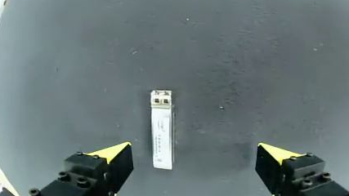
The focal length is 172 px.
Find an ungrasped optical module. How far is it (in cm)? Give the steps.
Position in the image: (162, 128)
Edges: (151, 130), (173, 130)
Span in pixels = 173 − 151 = 22 px
Real span ≈ 1.5 cm
Distance = focal length × real span / span in pixels = 172 × 1.5 / 22 = 11.7 cm
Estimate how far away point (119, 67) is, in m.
0.121
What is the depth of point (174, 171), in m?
0.112
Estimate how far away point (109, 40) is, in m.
0.123
